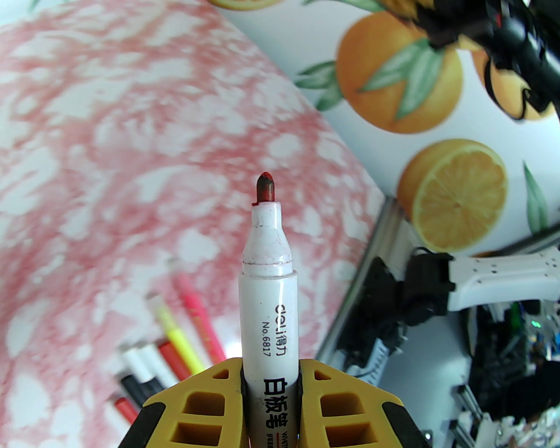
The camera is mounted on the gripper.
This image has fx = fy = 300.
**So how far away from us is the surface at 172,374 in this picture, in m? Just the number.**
0.229

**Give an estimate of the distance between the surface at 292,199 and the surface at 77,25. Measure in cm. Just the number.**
45.7

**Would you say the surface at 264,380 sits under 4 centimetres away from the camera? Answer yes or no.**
No.

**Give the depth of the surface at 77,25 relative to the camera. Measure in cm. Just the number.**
29.1

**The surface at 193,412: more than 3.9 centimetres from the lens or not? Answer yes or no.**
Yes.

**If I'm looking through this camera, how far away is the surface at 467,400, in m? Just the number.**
0.554

